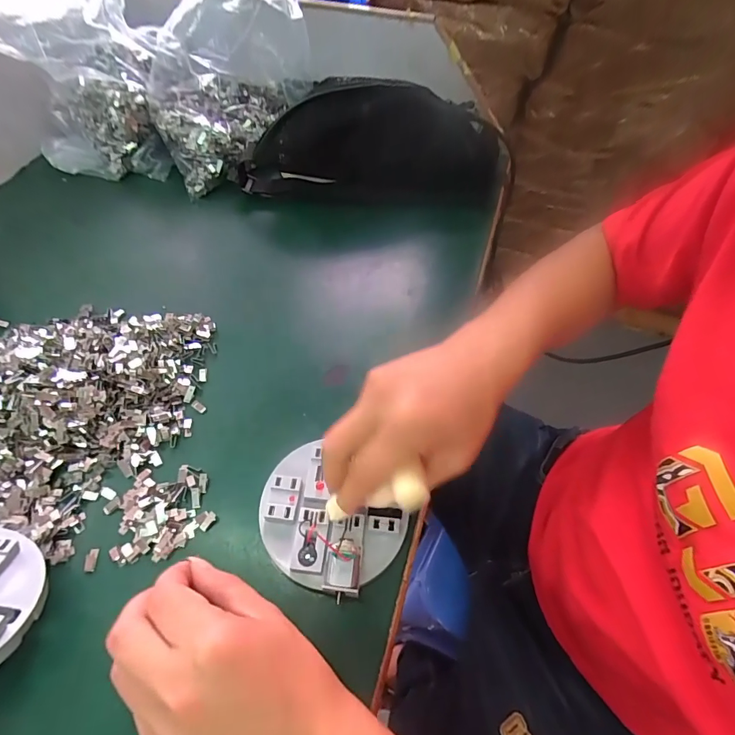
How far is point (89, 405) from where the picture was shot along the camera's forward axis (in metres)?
0.324

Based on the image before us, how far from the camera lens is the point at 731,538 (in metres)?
0.223

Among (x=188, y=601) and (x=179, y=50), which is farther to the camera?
(x=179, y=50)

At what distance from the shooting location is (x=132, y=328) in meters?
0.375

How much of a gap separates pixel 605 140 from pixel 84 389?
1297mm

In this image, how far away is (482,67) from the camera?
101.2 cm

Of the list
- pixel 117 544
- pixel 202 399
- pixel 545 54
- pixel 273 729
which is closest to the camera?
pixel 273 729

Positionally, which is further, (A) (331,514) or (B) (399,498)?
(A) (331,514)

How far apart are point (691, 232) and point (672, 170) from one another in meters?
1.085

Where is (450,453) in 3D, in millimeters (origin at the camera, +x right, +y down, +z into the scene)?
(49, 52, 247)

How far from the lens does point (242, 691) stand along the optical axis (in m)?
0.192

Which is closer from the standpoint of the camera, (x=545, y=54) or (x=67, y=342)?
(x=67, y=342)

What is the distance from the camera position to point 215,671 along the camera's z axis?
0.192 meters

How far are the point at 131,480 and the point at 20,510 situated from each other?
0.241 ft

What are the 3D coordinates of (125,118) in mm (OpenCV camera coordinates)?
(-283, -291, 484)

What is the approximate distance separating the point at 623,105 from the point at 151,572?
4.405 feet

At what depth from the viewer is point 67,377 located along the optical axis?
1.065 ft

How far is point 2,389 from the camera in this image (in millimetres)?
320

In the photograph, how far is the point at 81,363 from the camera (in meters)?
0.330

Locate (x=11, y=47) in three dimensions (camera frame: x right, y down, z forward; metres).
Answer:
(-0.390, -0.350, 0.453)

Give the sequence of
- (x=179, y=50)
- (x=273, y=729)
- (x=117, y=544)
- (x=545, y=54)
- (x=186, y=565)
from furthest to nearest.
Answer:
1. (x=545, y=54)
2. (x=179, y=50)
3. (x=117, y=544)
4. (x=186, y=565)
5. (x=273, y=729)

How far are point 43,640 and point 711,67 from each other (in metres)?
1.436

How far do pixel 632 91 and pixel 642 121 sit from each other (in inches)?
3.15
